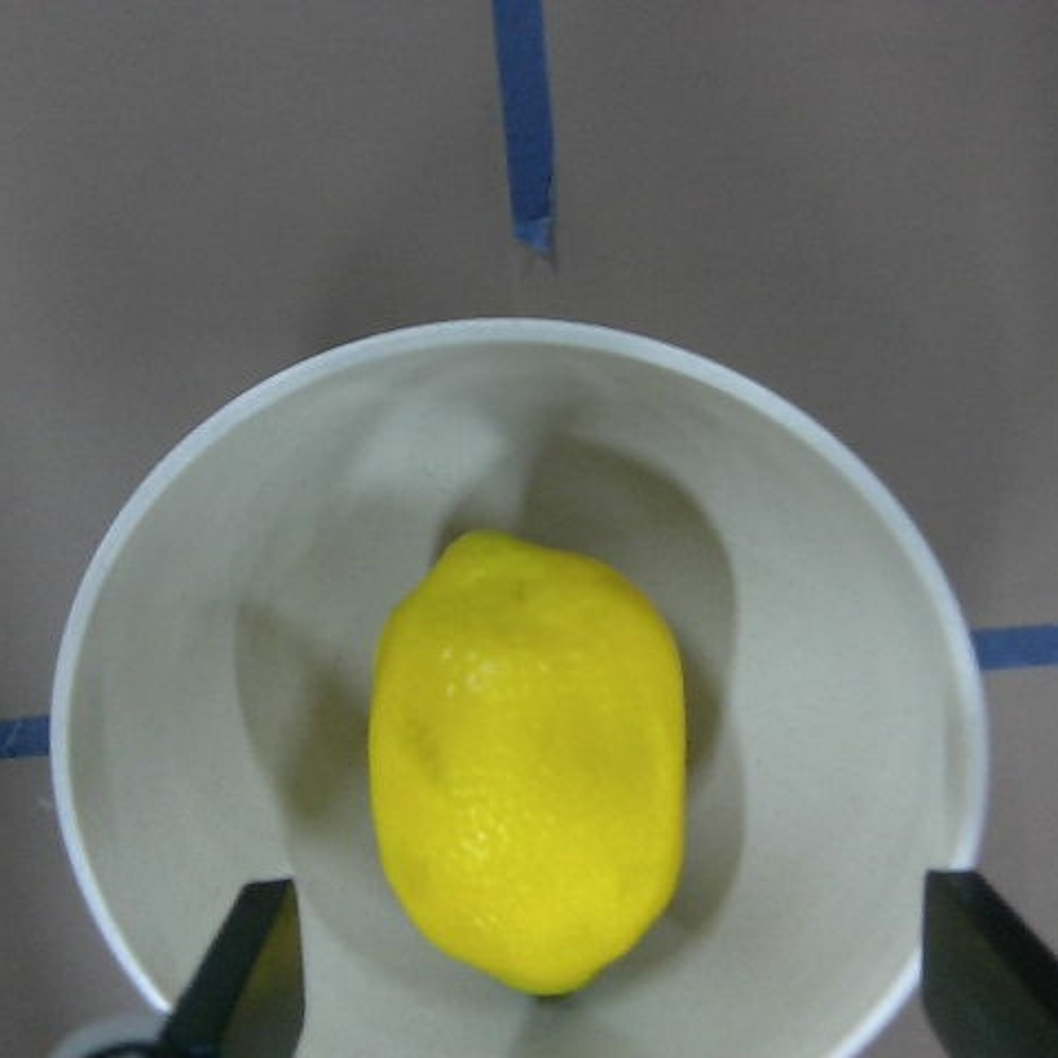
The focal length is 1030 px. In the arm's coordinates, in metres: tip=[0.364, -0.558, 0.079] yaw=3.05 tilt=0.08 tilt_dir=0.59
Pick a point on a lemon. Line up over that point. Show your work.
Lemon: pixel (527, 728)
Going straight down, the gripper lands at: (603, 853)
Offset right in the image ≈ -0.012 m
Offset up in the image ≈ 0.022 m
Image right, in the arm's axes = (cos(yaw), sin(yaw)) = (cos(3.05), sin(3.05)) = (-0.996, 0.091)
Image up, in the arm's axes = (-sin(yaw), cos(yaw)) = (-0.091, -0.996)
Move = offset right × image right + offset up × image up = -0.012 × (-0.996, 0.091) + 0.022 × (-0.091, -0.996) = (0.010, -0.023) m
Goal = tip + move = (0.364, -0.558) + (0.010, -0.023) = (0.374, -0.581) m
Distance to move = √(0.010² + (-0.023)²) = 0.025 m
Lined up already (within 0.02 m)? 0.025 ≥ 0.02, so no
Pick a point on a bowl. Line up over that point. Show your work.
Bowl: pixel (243, 585)
Going straight down, the gripper lands at: (603, 853)
Offset right in the image ≈ -0.069 m
Offset up in the image ≈ 0.041 m
Image right, in the arm's axes = (cos(yaw), sin(yaw)) = (cos(3.05), sin(3.05)) = (-0.996, 0.091)
Image up, in the arm's axes = (-sin(yaw), cos(yaw)) = (-0.091, -0.996)
Move = offset right × image right + offset up × image up = -0.069 × (-0.996, 0.091) + 0.041 × (-0.091, -0.996) = (0.065, -0.047) m
Goal = tip + move = (0.364, -0.558) + (0.065, -0.047) = (0.429, -0.605) m
Distance to move = √(0.065² + (-0.047)²) = 0.080 m
Lined up already (within 0.02 m)? 0.080 ≥ 0.02, so no
